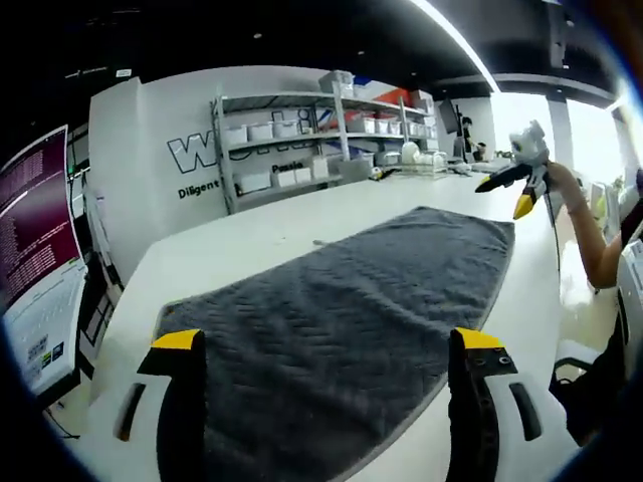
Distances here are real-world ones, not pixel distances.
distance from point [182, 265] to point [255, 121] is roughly 265.2 cm
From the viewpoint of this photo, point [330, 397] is 14.2 cm away.
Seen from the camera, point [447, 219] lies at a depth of 48.6 cm.
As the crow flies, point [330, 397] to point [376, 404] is 3.9 cm.
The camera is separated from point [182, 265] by 46.4 cm.
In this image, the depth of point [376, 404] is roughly 12.9 cm.
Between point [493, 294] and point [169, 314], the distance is 47.5 cm.
